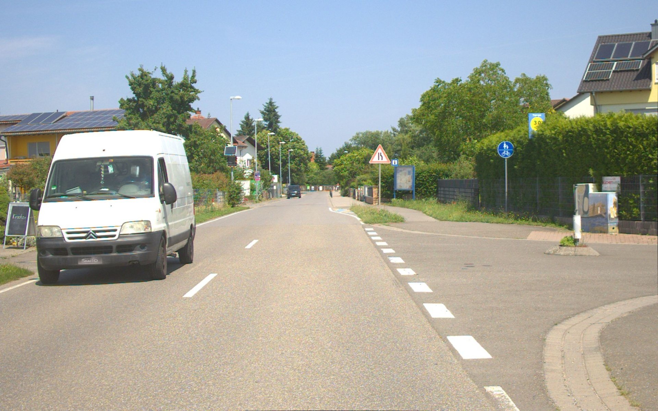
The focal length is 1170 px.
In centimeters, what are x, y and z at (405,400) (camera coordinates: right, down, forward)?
(55, 137, 812)

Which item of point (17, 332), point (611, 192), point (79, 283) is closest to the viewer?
point (17, 332)

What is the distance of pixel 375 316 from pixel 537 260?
10.2 meters

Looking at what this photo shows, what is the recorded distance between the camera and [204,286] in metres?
16.7

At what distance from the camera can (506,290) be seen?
1653cm

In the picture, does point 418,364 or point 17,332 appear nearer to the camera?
point 418,364

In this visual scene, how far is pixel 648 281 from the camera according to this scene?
18294mm

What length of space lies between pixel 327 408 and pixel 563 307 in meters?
6.96

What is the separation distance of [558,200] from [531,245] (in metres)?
10.7

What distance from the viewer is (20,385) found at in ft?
28.9

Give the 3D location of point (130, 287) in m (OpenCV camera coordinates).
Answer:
(-2.87, 1.25, 17.11)

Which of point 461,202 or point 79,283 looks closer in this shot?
point 79,283

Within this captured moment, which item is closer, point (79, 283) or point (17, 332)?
point (17, 332)

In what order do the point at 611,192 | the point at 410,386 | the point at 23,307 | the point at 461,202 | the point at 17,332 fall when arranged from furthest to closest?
the point at 461,202 → the point at 611,192 → the point at 23,307 → the point at 17,332 → the point at 410,386

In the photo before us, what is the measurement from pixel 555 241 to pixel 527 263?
808 centimetres

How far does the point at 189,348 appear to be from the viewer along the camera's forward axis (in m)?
10.6

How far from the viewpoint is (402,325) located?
12.4 metres

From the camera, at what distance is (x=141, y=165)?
2051 centimetres

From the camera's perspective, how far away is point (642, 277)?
19.2 metres

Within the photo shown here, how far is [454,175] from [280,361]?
208 ft

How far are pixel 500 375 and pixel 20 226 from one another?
906 inches

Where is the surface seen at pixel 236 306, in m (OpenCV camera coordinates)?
(-1.10, 1.27, 14.32)

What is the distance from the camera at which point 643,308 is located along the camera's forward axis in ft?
47.4
